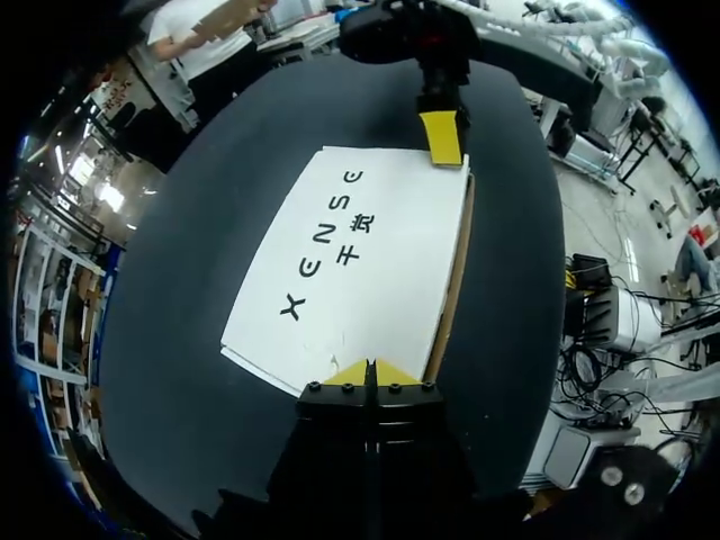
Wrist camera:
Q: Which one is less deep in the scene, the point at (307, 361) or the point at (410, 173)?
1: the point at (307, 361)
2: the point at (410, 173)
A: 1
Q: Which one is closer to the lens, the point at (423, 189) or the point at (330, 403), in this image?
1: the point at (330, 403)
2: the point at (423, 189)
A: 1
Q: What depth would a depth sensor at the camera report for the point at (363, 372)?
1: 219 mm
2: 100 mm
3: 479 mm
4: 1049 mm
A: 2
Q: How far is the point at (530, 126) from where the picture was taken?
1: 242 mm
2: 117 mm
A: 1
